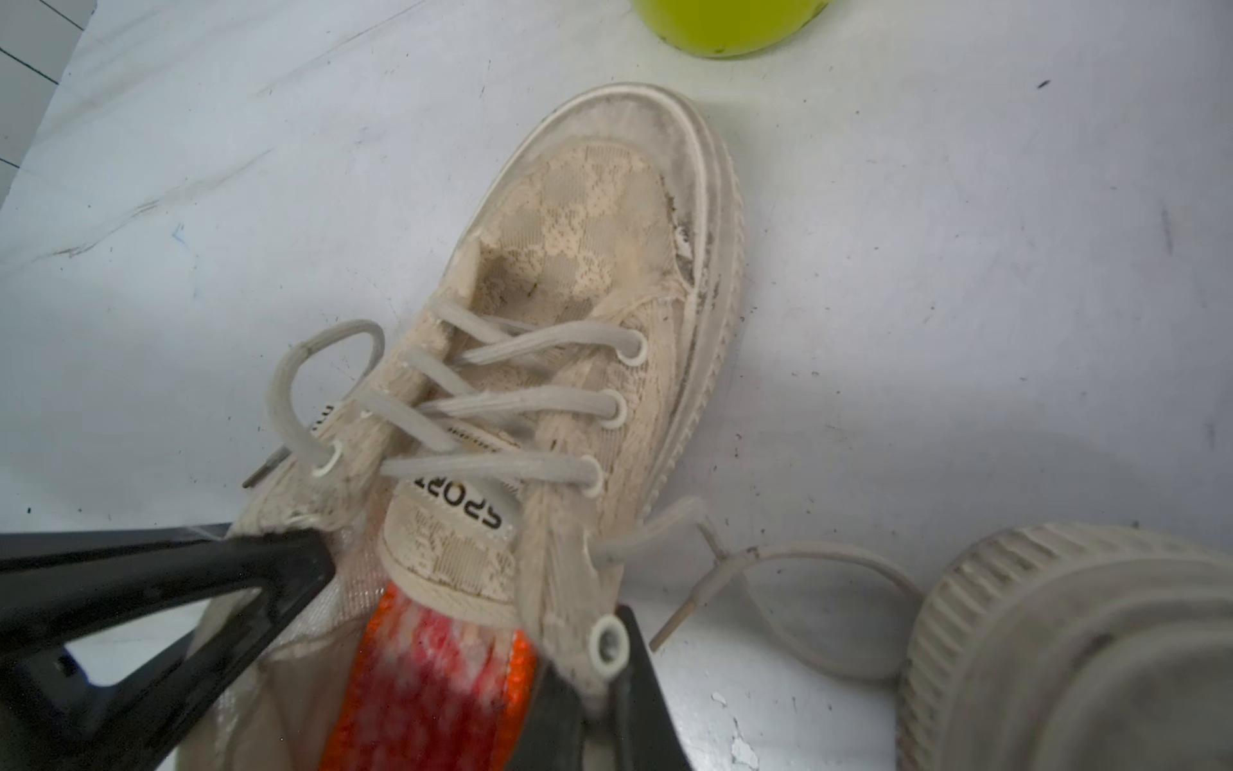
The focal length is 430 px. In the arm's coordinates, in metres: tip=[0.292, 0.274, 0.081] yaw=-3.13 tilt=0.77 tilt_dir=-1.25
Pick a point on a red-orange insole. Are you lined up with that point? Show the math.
Red-orange insole: pixel (426, 681)
Going straight down, the gripper lands at: (652, 584)
Gap right in the image ≈ -0.049 m
Gap up in the image ≈ -0.016 m
Image right, in the arm's axes = (cos(yaw), sin(yaw)) = (cos(-3.13), sin(-3.13)) = (-1.000, -0.012)
Image up, in the arm's axes = (-sin(yaw), cos(yaw)) = (0.012, -1.000)
Move = gap right * image right + gap up * image up = -0.049 * (-1.000, -0.012) + (-0.016) * (0.012, -1.000) = (0.049, 0.017) m
Goal = tip + move = (0.292, 0.274) + (0.049, 0.017) = (0.341, 0.291) m
Distance to move = sqrt(0.049^2 + 0.017^2) = 0.052 m
Lined up (within 0.02 m)? 0.052 >= 0.02, so no
